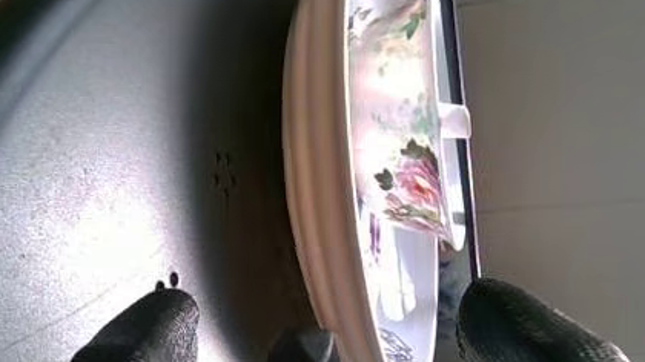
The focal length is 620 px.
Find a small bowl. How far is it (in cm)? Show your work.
Pixel: (401, 125)
Edges: (400, 3), (419, 231)
Span in the image = √((419 − 400)² + (231 − 3)²) = 229 px
Actual span ≈ 10.9 cm
Depth = focal length × actual span / span in the image = 620 × 10.9 / 229 = 29.5 cm
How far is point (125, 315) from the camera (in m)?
0.096
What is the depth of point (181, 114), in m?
0.186
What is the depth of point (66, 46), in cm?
13.9
